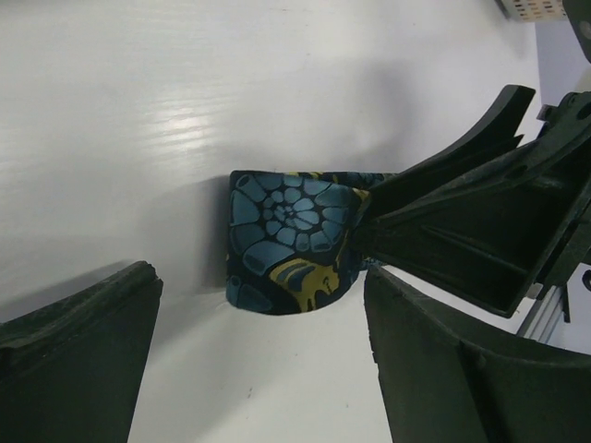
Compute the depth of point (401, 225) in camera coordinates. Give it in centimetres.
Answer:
19.3
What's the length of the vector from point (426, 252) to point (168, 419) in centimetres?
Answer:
14.0
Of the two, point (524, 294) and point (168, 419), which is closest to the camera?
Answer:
point (168, 419)
